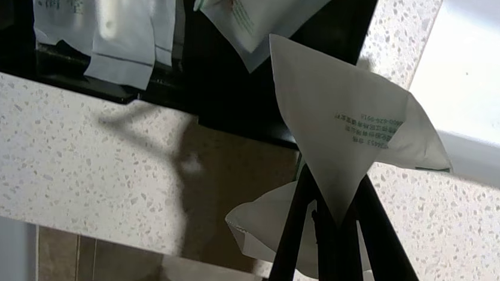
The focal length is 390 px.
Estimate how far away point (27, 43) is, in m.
0.24
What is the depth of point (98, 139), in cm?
28.4
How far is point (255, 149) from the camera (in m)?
0.29
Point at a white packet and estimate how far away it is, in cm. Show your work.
Location: (122, 58)
Edge pixels: (97, 24), (152, 29)
Size in pixels = √((152 - 97)² + (29 - 24)²) = 55 px
True size ≈ 3.3 cm
Distance from the camera = focal length · true size / size in pixels = 390 · 3.3 / 55 = 23.4 cm
